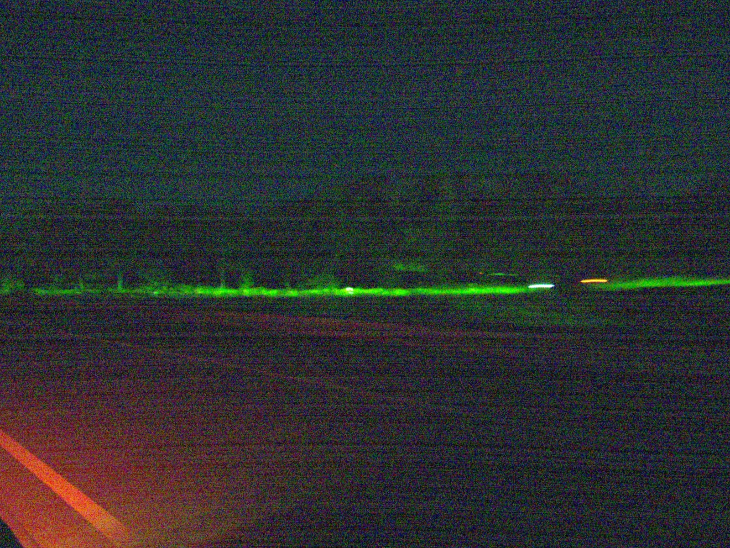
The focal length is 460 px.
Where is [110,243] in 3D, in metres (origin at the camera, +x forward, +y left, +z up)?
(60.60, 35.34, 4.06)

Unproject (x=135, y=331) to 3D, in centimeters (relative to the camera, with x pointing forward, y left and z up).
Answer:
(1227, 642, -156)

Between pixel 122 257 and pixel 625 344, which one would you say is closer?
pixel 625 344

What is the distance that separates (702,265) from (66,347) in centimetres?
7532

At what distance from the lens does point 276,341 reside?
9905 millimetres

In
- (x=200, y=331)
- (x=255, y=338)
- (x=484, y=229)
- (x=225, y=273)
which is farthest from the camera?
(x=225, y=273)

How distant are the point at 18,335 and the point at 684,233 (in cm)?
9611

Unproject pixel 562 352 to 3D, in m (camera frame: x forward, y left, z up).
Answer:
(5.45, -2.27, -0.88)

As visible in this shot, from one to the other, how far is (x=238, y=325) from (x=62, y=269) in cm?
7700

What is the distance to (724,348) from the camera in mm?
4577

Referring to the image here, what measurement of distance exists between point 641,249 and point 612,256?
2.96 m

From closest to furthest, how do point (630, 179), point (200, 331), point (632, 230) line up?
point (200, 331) < point (632, 230) < point (630, 179)

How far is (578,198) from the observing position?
8039cm

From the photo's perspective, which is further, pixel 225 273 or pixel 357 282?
pixel 225 273

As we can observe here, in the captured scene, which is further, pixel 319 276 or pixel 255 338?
pixel 319 276

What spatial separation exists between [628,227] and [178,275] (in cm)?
6362

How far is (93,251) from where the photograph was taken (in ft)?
203

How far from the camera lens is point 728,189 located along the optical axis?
71918 millimetres

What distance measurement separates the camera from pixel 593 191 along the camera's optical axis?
83.0 m

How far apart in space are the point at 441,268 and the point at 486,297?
21166 mm

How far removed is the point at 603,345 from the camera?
5200mm

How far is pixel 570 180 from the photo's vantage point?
81806 millimetres

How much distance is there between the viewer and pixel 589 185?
83.1 metres
